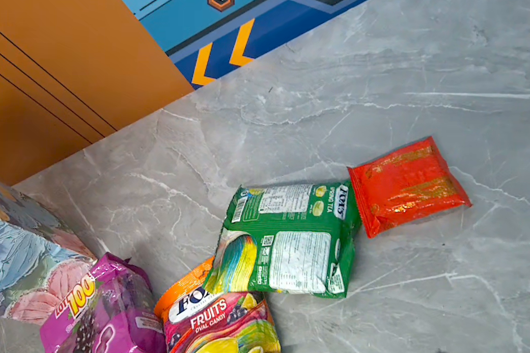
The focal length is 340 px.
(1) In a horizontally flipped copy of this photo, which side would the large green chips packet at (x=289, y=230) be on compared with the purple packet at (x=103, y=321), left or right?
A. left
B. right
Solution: A
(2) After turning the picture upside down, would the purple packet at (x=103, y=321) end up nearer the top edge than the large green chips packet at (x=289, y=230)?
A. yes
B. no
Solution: A
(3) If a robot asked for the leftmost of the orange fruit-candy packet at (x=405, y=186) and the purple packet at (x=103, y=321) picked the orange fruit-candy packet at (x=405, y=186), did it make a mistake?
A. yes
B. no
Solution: A
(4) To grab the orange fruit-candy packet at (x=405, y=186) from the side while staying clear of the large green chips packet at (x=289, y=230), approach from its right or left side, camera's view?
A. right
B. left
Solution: A
